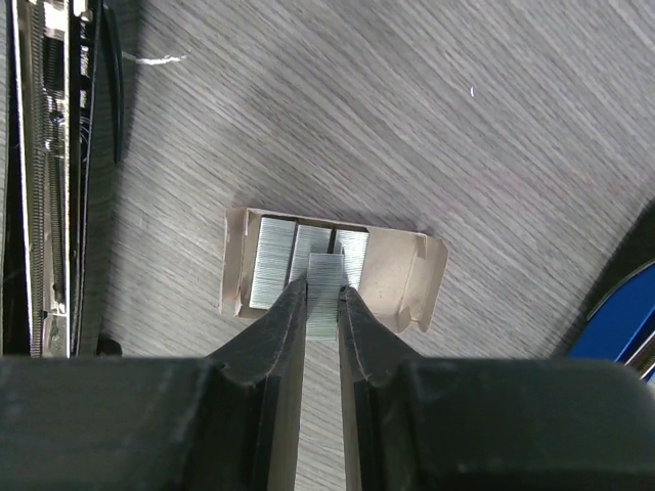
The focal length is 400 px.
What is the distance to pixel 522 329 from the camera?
178 mm

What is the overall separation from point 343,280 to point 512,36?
10.5cm

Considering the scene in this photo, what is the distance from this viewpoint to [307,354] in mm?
171

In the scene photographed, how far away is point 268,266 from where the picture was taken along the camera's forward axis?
0.15m

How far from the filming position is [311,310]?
15.2 cm

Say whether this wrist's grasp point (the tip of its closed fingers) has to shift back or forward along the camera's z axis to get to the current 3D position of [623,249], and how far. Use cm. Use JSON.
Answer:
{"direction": "forward", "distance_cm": 2.0}

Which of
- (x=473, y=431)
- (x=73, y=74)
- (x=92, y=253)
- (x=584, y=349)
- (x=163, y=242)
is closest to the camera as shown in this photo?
(x=473, y=431)

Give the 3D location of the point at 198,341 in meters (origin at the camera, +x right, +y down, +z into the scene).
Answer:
(-0.053, 0.039, 0.163)

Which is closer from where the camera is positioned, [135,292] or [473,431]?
[473,431]

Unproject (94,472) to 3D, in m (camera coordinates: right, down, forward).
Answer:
(-0.017, 0.017, 0.029)

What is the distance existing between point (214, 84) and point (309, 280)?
0.08m

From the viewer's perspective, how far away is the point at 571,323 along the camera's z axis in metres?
0.18

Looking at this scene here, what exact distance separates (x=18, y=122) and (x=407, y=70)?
119 millimetres

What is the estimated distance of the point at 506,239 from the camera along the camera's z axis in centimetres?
16.4

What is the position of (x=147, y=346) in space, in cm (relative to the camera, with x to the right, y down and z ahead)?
(-7.3, 4.1, 16.1)

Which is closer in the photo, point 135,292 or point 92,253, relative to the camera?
point 92,253

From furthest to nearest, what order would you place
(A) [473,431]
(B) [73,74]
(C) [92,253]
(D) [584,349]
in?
(D) [584,349] > (C) [92,253] > (B) [73,74] > (A) [473,431]

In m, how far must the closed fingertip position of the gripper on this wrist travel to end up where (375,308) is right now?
0.03

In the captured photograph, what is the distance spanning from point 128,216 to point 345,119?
8.6 centimetres

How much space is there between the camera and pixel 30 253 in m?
0.12

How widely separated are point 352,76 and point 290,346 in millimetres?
96

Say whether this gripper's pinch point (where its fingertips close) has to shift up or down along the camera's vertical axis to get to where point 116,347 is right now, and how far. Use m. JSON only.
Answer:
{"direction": "down", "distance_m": 0.023}

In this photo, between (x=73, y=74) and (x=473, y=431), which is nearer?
(x=473, y=431)

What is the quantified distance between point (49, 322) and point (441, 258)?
0.14 meters

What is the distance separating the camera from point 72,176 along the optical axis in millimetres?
114

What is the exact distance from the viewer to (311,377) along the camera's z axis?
175mm

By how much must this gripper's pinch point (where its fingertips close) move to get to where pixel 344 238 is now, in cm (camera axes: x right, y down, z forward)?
(0.8, -2.0, 0.1)
